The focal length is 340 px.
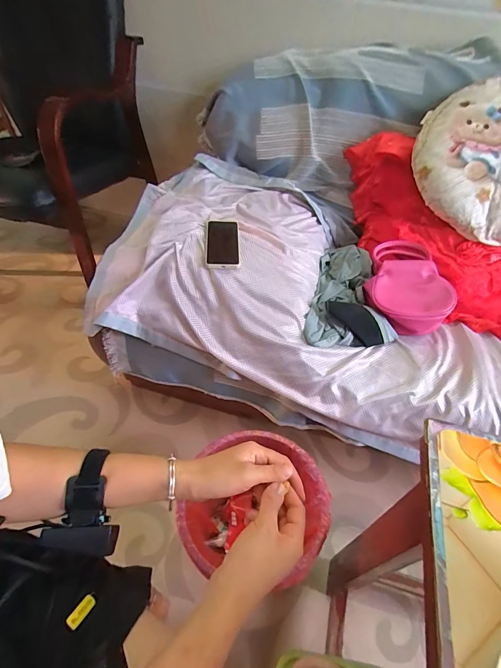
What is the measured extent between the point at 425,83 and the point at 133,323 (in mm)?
966

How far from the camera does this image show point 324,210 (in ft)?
3.269

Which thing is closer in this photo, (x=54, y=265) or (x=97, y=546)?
(x=97, y=546)

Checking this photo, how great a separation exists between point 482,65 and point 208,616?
4.119 feet

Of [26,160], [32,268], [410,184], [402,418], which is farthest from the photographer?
[32,268]

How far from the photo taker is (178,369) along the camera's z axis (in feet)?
2.618

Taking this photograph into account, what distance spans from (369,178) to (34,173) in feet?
3.430

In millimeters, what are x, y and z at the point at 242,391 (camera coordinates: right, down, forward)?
(-16, 135, 787)

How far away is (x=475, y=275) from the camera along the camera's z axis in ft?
2.678

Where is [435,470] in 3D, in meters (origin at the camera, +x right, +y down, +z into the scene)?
(0.191, 0.140, 0.337)

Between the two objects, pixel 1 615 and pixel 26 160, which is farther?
pixel 26 160

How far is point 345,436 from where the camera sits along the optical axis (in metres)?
0.735

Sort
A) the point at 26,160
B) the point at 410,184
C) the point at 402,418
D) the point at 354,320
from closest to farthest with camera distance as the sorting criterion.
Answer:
the point at 402,418 → the point at 354,320 → the point at 410,184 → the point at 26,160

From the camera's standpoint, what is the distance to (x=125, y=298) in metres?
0.733

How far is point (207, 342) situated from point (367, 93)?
2.687ft

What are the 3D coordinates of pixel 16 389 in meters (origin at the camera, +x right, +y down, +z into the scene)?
(-0.736, 0.179, 1.112)

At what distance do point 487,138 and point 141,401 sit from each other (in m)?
1.158

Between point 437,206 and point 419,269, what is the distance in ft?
0.532

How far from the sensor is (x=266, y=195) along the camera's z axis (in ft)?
3.117

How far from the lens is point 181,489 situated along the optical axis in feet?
1.178

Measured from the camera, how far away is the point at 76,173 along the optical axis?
1.219 m

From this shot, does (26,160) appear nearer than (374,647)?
No

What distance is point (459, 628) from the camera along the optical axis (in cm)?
25.4
